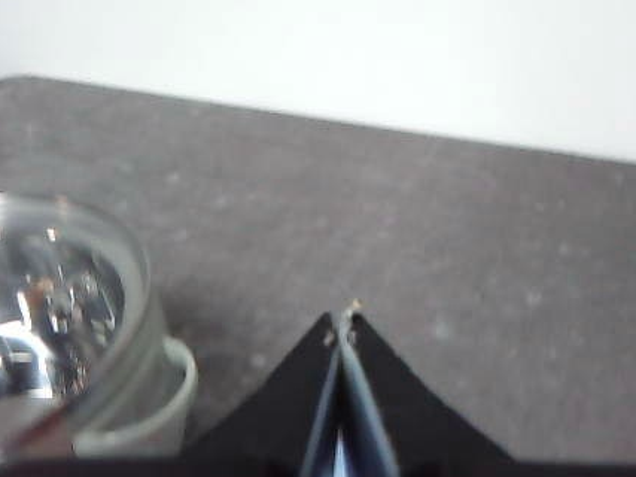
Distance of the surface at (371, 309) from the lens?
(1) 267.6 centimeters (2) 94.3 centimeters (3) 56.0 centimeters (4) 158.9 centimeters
3
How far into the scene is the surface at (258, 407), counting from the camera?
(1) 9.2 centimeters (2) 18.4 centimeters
1
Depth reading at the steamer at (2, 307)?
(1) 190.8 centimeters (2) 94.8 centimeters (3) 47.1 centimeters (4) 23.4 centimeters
3
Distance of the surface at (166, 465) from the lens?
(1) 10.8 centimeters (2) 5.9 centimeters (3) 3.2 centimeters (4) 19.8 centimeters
2
